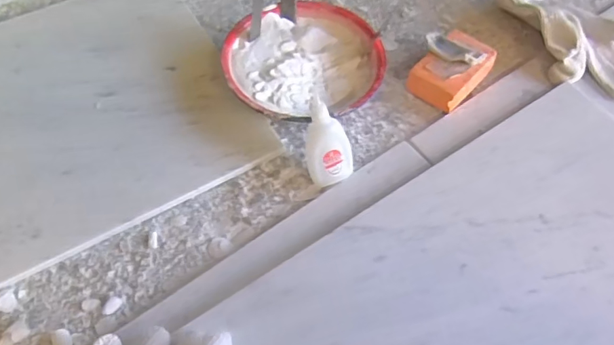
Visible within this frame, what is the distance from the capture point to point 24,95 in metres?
0.515

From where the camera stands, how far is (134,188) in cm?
48.2

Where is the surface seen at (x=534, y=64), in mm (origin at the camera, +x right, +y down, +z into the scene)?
(258, -122, 577)

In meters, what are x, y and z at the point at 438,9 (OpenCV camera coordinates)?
(0.165, -0.204, 0.638)

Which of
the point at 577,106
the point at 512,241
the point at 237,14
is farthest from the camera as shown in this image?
the point at 237,14

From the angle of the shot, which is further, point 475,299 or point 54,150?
point 54,150

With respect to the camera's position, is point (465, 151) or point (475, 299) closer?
point (475, 299)

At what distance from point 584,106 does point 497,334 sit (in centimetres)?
27.7

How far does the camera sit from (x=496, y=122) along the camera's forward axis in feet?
1.723

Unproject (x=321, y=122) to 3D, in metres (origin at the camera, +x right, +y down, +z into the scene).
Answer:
(0.013, -0.045, 0.461)

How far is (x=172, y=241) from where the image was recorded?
0.462m

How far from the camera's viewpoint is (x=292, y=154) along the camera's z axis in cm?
51.5

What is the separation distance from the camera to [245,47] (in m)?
0.531

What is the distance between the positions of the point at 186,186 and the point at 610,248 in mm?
393

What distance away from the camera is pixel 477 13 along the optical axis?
2.079ft

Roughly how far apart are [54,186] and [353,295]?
28.8cm

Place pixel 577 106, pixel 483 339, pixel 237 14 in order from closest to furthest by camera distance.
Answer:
pixel 483 339 < pixel 577 106 < pixel 237 14

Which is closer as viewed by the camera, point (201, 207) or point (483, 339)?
point (483, 339)

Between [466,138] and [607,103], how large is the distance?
171 mm

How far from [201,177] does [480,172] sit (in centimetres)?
26.9

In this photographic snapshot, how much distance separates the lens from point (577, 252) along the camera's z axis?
17.85 inches

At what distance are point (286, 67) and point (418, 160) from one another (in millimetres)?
163

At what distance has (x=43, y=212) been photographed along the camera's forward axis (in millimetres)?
456
